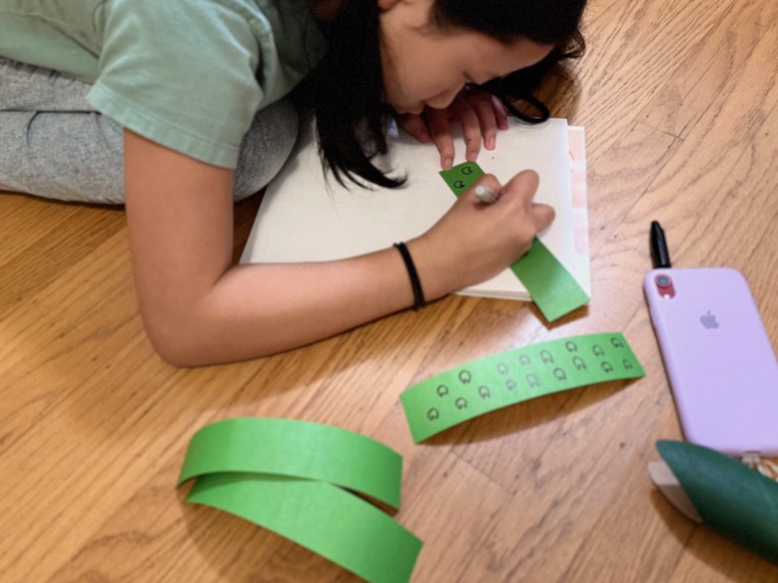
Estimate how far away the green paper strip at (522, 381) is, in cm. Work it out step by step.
Edges: (403, 412), (630, 344)
Physical span ≈ 21.3 cm
Span in the image = √((630 − 403)² + (412 − 344)²) = 237 px
Focal length ≈ 740 px
Depth = focal length × physical span ÷ span in the image = 740 × 21.3 ÷ 237 = 66.5 cm
